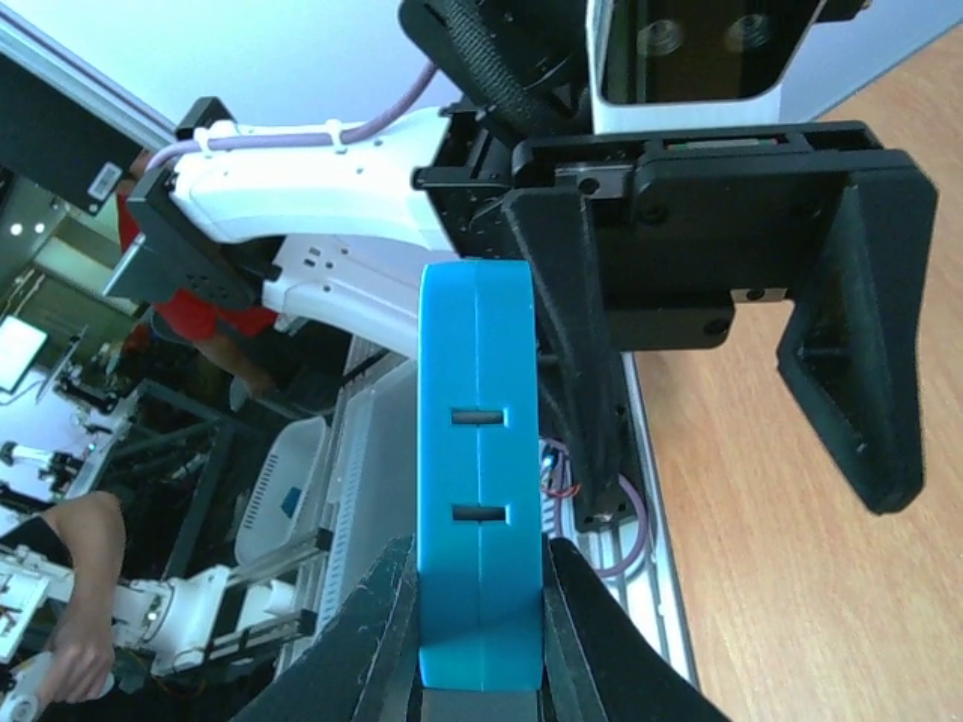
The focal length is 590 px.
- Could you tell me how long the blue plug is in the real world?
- ~2.3in
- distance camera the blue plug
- ~3.0in
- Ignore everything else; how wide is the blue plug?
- ~0.6in
